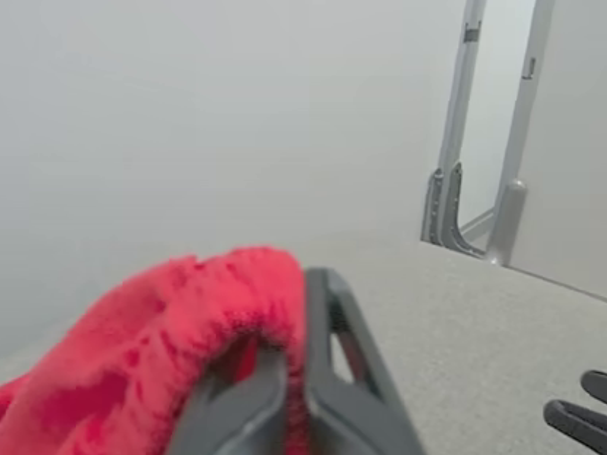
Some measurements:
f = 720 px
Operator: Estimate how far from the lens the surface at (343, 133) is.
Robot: 1120 mm.
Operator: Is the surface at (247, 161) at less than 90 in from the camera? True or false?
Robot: True.
